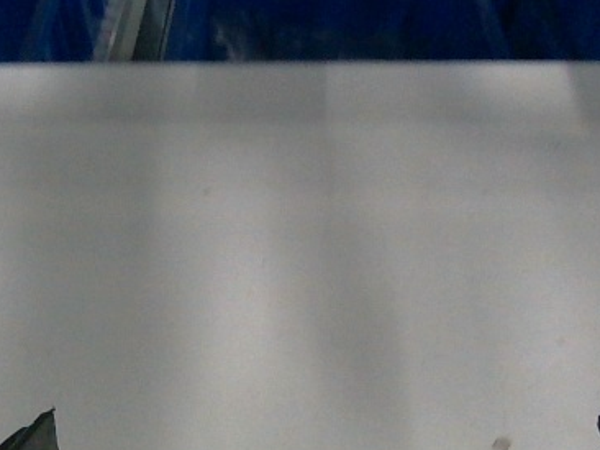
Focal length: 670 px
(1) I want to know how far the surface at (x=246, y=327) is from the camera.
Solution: The depth is 22.8 cm.
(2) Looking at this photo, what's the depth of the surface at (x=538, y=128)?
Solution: 28.3 cm from the camera.
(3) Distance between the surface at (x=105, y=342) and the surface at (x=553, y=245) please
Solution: About 16.6 cm, straight-line.
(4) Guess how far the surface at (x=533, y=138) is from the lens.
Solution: About 27.9 cm from the camera.
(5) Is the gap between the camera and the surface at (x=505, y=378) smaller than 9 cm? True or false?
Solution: False.
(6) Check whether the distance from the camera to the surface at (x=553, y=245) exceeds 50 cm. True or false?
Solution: False.
